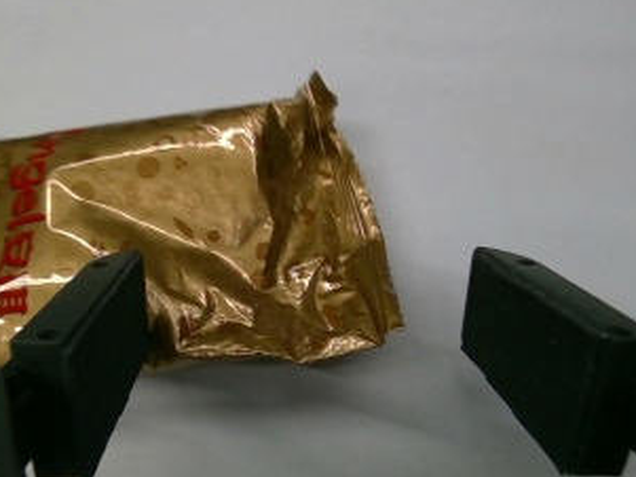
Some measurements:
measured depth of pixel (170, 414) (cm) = 11
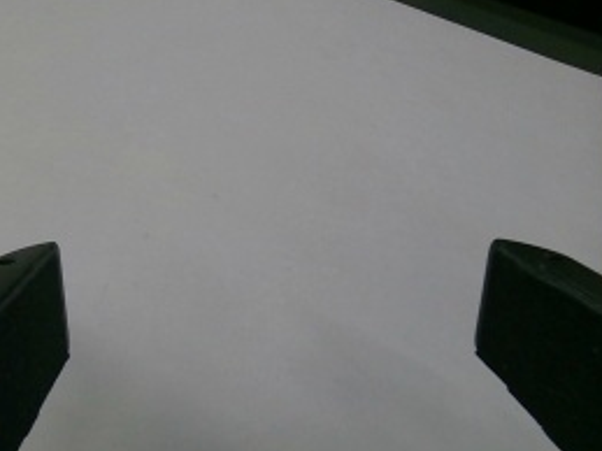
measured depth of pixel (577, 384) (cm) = 8
